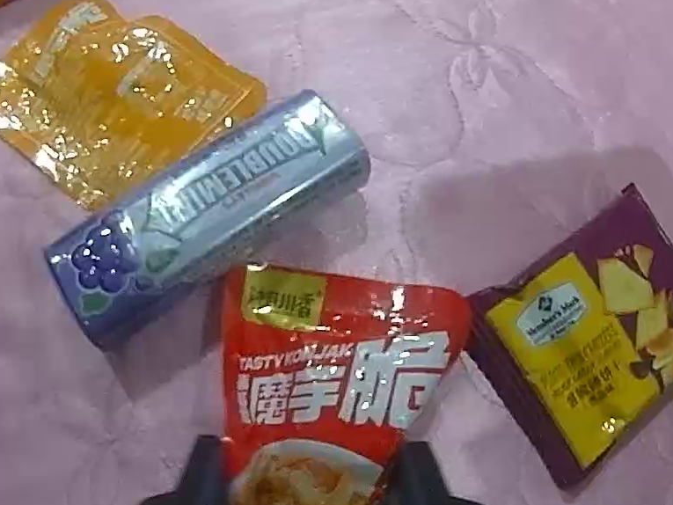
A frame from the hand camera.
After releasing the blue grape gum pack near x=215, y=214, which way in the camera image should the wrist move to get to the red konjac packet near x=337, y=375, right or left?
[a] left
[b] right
[b]

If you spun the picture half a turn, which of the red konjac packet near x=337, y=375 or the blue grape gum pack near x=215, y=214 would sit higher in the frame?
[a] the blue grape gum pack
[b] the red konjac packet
[b]

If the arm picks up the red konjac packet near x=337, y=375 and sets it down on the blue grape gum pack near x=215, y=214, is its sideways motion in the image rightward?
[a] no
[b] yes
[a]

